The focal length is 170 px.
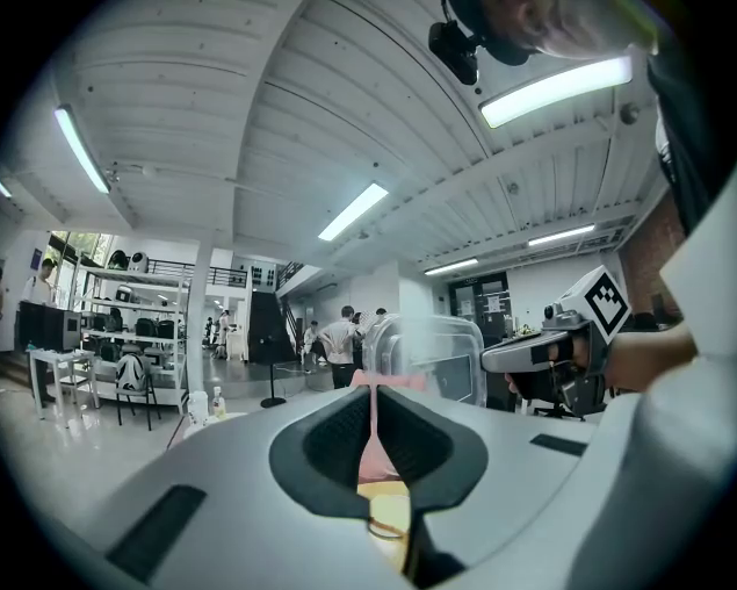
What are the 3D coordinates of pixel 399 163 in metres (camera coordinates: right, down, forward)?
(0.322, -1.373, 1.561)

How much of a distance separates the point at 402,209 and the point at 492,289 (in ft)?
11.979

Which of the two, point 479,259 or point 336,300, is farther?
point 336,300

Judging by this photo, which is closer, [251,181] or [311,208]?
[251,181]

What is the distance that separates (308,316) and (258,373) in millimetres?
2421

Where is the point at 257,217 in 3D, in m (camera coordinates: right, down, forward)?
(-1.713, -1.195, 2.315)

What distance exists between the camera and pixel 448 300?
4943 mm

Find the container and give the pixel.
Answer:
[435, 346]

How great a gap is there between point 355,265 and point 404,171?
261.1cm

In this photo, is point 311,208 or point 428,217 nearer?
point 311,208

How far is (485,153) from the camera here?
4.224 feet

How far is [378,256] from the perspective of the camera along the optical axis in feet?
12.754

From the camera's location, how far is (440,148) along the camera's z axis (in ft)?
4.366

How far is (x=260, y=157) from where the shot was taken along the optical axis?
4.433 feet

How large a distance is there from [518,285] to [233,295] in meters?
9.402

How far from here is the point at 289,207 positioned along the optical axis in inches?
85.88

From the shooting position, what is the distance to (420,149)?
4.509ft

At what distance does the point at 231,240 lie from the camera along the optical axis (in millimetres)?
2532
